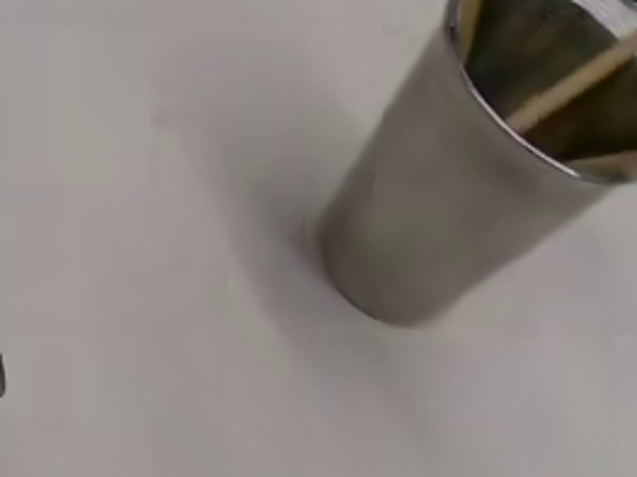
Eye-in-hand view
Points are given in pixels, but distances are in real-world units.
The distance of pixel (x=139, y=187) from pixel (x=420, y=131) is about 8.8 centimetres.
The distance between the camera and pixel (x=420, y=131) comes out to 24.1 centimetres.
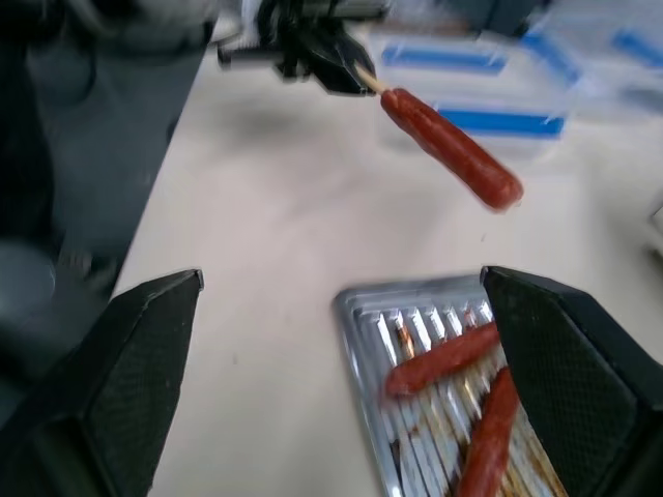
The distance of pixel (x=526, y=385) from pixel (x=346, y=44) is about 26.2 centimetres.
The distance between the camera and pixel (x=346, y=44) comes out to 27.9 centimetres.
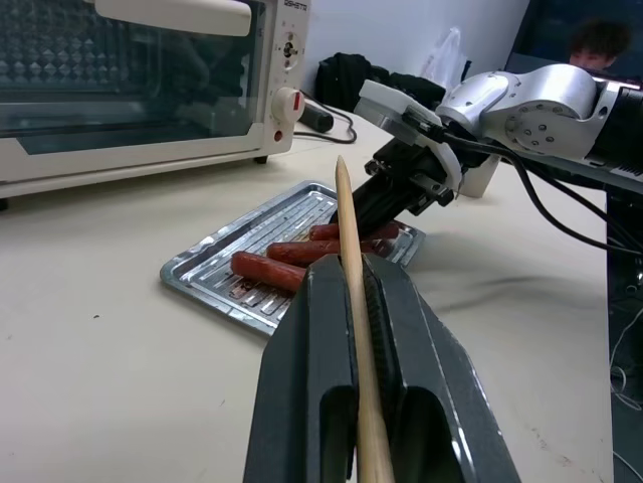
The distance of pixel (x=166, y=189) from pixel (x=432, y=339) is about 36.0 centimetres.
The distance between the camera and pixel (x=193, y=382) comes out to 19.6 centimetres.
